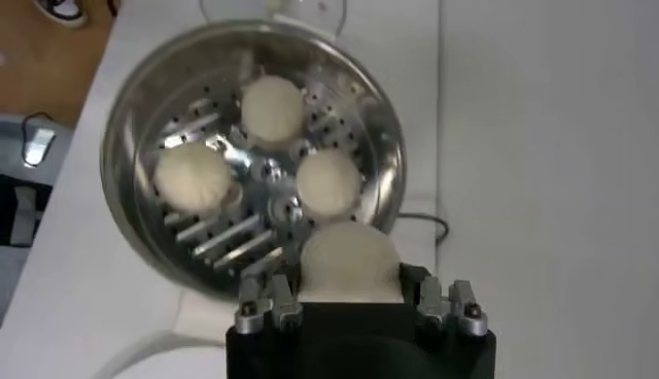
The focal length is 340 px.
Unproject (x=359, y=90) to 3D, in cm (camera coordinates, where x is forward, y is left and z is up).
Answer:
(40.1, -3.1, 12.1)

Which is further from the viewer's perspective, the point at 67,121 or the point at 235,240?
the point at 67,121

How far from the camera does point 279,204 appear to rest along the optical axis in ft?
1.30

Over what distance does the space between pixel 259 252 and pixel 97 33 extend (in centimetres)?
144.1

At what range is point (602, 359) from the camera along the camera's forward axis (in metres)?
0.59

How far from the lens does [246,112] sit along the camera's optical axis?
1.290 ft

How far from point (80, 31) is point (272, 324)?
1.65 metres

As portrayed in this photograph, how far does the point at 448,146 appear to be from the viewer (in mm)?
648

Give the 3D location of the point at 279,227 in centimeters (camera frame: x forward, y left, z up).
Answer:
(38.8, 6.1, -3.8)

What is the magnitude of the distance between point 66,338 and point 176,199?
0.887ft

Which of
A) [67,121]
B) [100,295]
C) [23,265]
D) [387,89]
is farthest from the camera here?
[67,121]

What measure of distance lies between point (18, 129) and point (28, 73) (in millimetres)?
394

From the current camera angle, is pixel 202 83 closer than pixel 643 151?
Yes

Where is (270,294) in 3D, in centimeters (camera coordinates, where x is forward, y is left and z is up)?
(16.8, 3.1, -5.0)

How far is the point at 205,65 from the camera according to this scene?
0.40m

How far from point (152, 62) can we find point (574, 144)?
2.612ft

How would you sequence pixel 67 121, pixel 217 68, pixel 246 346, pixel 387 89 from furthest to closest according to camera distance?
pixel 67 121 > pixel 387 89 > pixel 217 68 > pixel 246 346

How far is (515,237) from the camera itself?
62.6 centimetres

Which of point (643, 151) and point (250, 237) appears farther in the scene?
point (643, 151)

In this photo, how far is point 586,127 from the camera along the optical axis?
74.7 centimetres

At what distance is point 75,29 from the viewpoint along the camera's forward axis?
4.287 ft

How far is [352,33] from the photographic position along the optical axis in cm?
67.9

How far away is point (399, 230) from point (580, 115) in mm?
528
